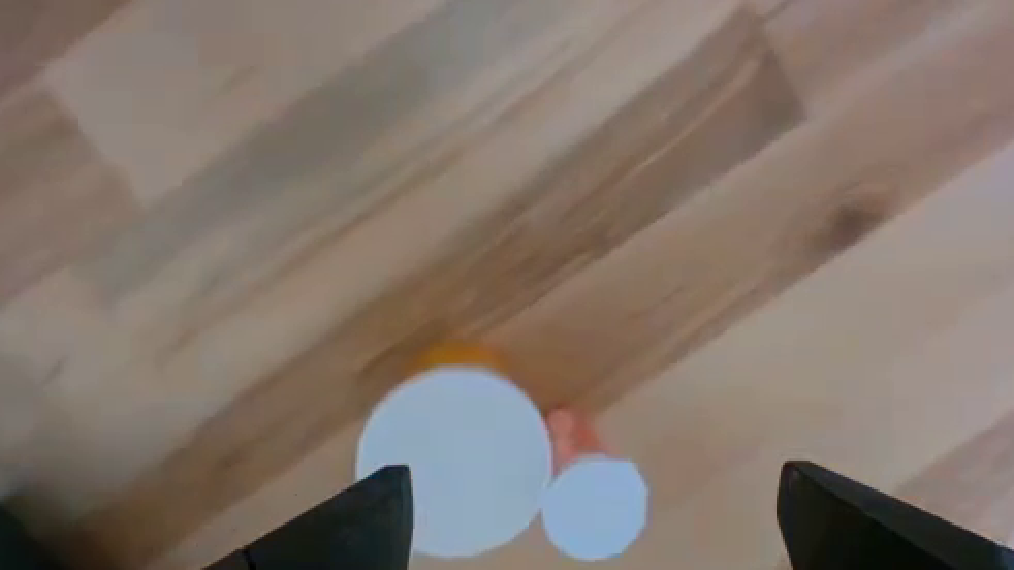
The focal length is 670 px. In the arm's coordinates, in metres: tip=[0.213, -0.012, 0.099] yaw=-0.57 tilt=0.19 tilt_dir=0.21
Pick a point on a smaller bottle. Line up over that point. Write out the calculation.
Smaller bottle: pixel (591, 507)
Spot straight below the gripper: (552, 419)
Gap right in the picture ≈ 0.011 m
Gap up in the picture ≈ -0.024 m
Picture right, in the arm's axes = (cos(yaw), sin(yaw)) = (cos(-0.57), sin(-0.57)) = (0.842, -0.540)
Picture up, in the arm's axes = (-sin(yaw), cos(yaw)) = (0.540, 0.842)
Move = gap right · picture right + gap up · picture up = 0.011 · (0.842, -0.540) + (-0.024) · (0.540, 0.842) = (-0.004, -0.026) m
Target = tip + move = (0.213, -0.012) + (-0.004, -0.026) = (0.209, -0.038) m
Length of the move = √((-0.004)² + (-0.026)²) = 0.026 m
Lined up to begin with (within 0.02 m)? 0.026 ≥ 0.02, so no
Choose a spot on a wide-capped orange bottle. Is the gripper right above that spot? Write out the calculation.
Wide-capped orange bottle: pixel (463, 459)
Spot straight below the gripper: (552, 419)
Gap right in the picture ≈ -0.021 m
Gap up in the picture ≈ -0.009 m
Picture right, in the arm's axes = (cos(yaw), sin(yaw)) = (cos(-0.57), sin(-0.57)) = (0.842, -0.540)
Picture up, in the arm's axes = (-sin(yaw), cos(yaw)) = (0.540, 0.842)
Move = gap right · picture right + gap up · picture up = -0.021 · (0.842, -0.540) + (-0.009) · (0.540, 0.842) = (-0.023, 0.004) m
Target = tip + move = (0.213, -0.012) + (-0.023, 0.004) = (0.190, -0.008) m
Length of the move = √((-0.023)² + 0.004²) = 0.023 m
Lined up (within 0.02 m)? 0.023 ≥ 0.02, so no
